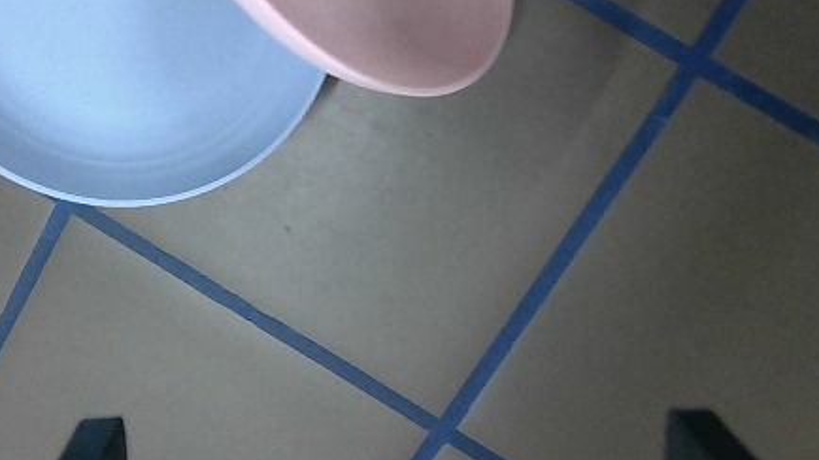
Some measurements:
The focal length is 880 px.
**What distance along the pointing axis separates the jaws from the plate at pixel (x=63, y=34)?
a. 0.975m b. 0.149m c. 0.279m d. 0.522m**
c.

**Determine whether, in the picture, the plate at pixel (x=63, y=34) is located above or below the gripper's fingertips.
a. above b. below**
a.

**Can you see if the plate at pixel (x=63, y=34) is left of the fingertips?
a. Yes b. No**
a.

